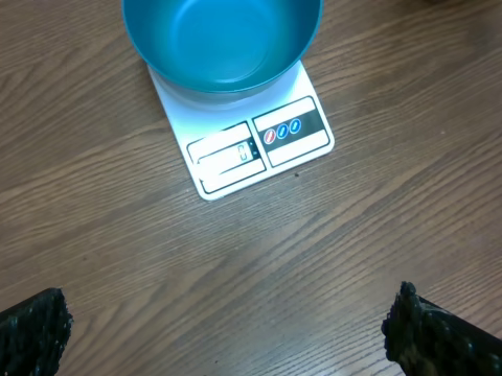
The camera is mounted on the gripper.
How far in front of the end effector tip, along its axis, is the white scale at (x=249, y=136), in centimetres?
26.7 centimetres.

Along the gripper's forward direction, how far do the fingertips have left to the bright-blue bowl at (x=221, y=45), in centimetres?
30.1 centimetres.

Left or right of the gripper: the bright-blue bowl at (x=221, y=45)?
Left.

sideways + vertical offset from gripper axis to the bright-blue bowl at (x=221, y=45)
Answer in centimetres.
Left: 1.5 centimetres / up: 5.2 centimetres.

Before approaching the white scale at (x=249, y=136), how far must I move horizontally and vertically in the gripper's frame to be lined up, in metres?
Right: 0.014 metres / down: 0.033 metres.

